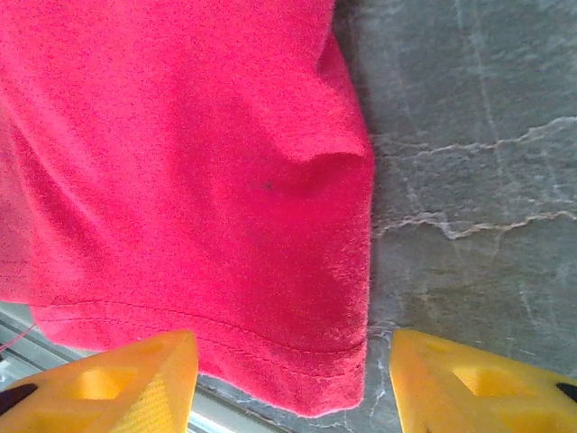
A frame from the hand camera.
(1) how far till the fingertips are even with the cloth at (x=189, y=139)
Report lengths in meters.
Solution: About 0.020 meters.
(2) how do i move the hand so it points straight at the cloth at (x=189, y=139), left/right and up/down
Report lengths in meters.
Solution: 0.026 meters left, 0.050 meters up.
